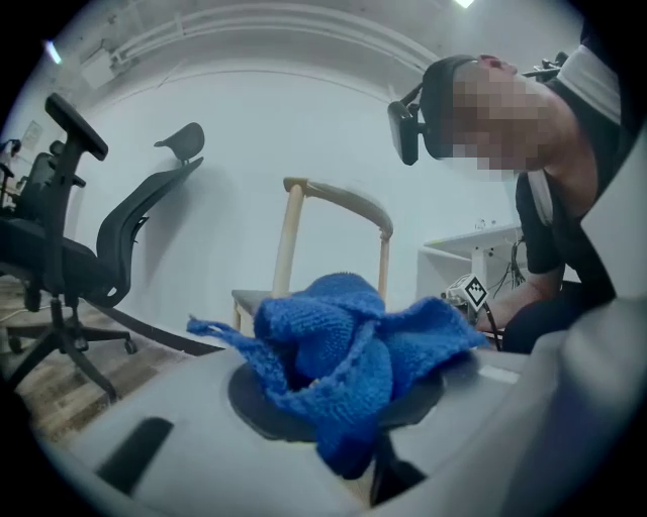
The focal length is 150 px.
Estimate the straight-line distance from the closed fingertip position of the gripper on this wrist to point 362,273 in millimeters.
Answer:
705

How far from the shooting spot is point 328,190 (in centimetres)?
26.2

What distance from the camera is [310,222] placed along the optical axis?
2.468ft

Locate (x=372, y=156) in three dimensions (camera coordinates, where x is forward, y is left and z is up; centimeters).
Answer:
(89.7, -30.7, 68.5)

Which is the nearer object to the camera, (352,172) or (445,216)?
(352,172)

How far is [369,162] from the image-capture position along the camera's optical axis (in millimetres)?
884

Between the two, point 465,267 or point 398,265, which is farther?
point 465,267

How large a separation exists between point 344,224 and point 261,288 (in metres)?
0.52

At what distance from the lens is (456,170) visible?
1160 mm

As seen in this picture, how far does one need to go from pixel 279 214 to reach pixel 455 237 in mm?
898

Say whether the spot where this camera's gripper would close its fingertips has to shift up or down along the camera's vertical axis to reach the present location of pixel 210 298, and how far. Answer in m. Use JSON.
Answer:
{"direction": "down", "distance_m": 0.141}

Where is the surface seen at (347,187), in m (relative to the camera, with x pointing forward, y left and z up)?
(0.274, -0.039, 0.133)

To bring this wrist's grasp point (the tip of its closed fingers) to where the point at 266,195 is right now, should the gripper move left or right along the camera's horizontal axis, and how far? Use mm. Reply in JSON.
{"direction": "left", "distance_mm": 315}

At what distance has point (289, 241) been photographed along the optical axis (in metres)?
0.24

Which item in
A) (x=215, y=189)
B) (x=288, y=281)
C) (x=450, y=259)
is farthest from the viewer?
(x=450, y=259)

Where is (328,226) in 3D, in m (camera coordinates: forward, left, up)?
(0.771, -0.005, 0.156)

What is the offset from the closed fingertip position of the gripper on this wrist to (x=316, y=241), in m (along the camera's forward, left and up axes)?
(0.640, 0.058, 0.129)

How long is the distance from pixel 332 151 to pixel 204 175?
0.75 meters

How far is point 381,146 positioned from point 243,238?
1.10m

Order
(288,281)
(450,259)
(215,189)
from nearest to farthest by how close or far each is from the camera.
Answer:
(288,281)
(215,189)
(450,259)

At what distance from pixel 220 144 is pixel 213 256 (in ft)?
2.21

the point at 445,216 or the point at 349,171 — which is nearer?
the point at 349,171

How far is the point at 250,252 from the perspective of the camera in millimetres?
667

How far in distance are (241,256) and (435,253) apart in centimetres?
118.8

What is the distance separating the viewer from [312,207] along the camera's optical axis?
2.501 ft

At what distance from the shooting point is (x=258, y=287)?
0.66 metres

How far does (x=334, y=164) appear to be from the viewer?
32.34 inches
